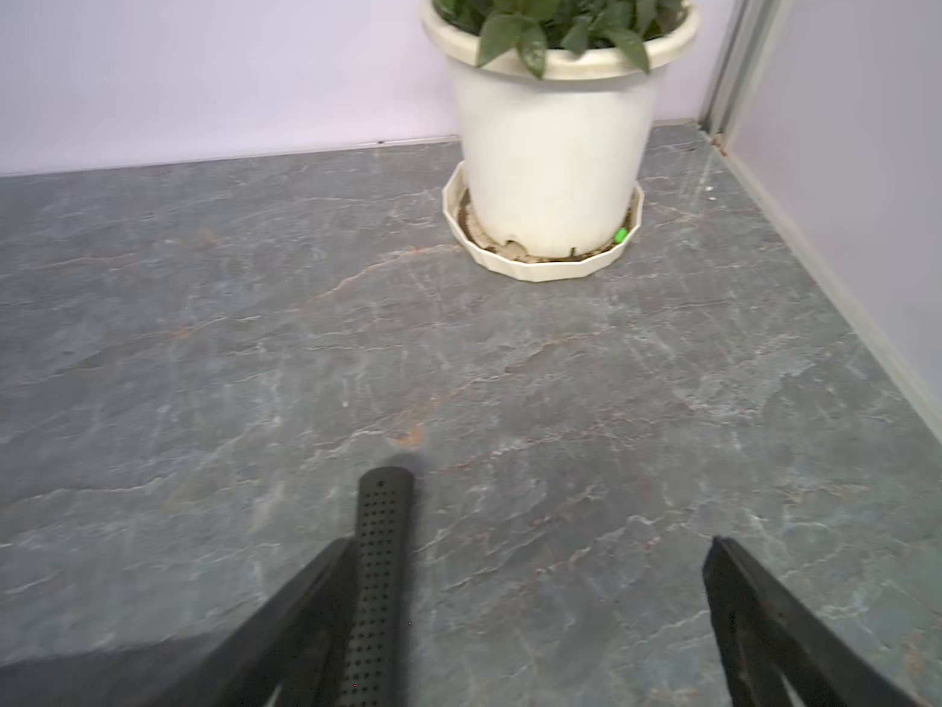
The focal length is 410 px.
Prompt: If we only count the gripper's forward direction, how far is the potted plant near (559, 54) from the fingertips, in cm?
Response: About 16.7 cm

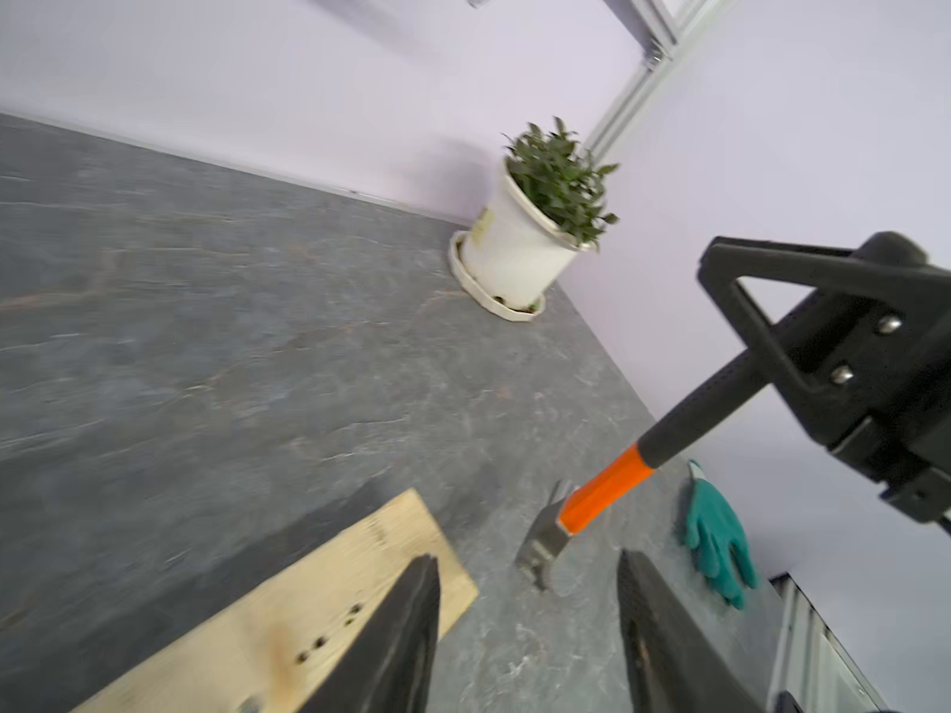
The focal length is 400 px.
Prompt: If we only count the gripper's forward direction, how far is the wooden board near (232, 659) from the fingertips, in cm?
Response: About 3.6 cm

